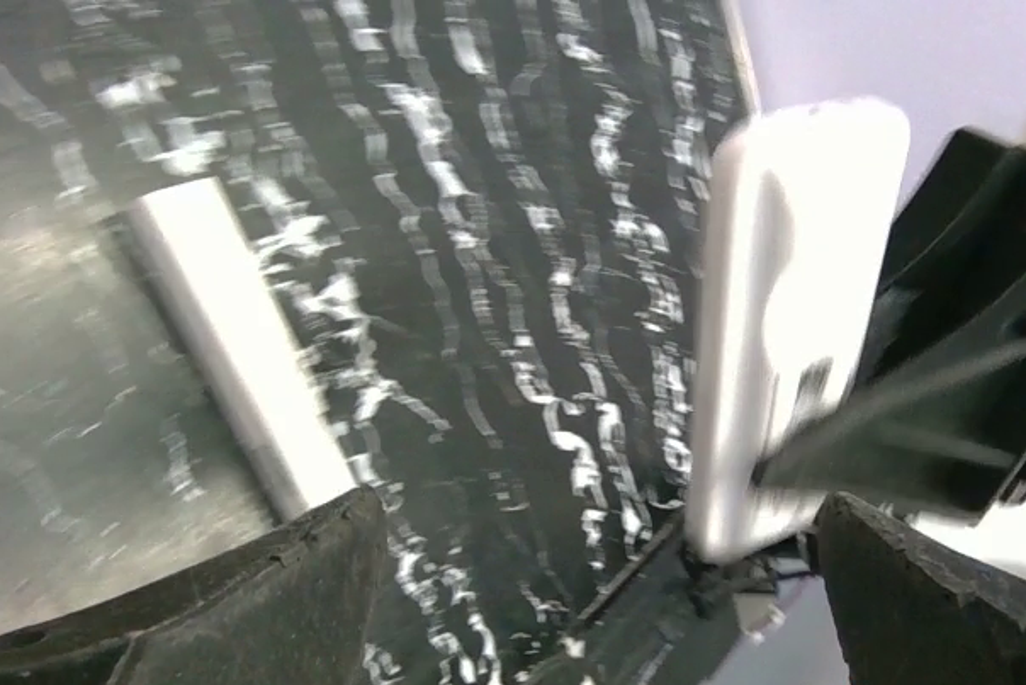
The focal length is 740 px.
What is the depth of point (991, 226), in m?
0.22
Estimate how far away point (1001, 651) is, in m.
0.08
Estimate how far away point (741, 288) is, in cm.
16.7
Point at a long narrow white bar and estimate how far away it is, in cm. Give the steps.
Location: (208, 276)
Edges: (199, 366), (287, 324)
Size in the image = √((287 − 199)² + (366 − 324)²) = 98 px
Physical size ≈ 3.9 cm
Depth = focal length × physical size ÷ size in the image = 740 × 3.9 ÷ 98 = 29.4 cm
